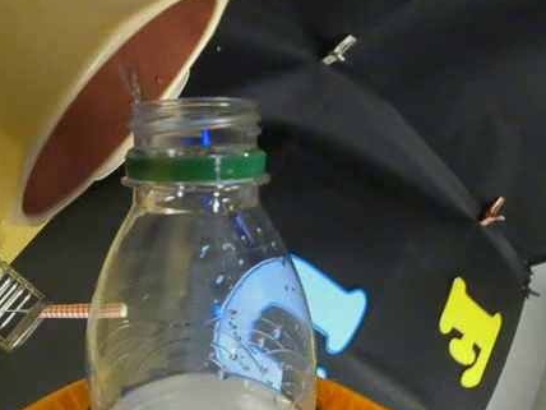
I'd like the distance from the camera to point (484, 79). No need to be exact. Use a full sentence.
In this image, the depth of point (484, 79) is roughly 0.93 meters.
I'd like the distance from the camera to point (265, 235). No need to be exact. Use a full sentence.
In this image, the depth of point (265, 235) is roughly 0.10 meters.
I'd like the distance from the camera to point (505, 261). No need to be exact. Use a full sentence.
In this image, the depth of point (505, 261) is roughly 1.29 meters.
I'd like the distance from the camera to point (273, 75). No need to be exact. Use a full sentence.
In this image, the depth of point (273, 75) is roughly 0.96 meters.
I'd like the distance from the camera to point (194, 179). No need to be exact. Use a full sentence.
In this image, the depth of point (194, 179) is roughly 0.09 meters.
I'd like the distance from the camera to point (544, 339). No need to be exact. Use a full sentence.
In this image, the depth of point (544, 339) is roughly 1.59 meters.
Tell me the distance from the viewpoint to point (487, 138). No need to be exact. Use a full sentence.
The camera sees point (487, 138) at a depth of 1.06 meters.
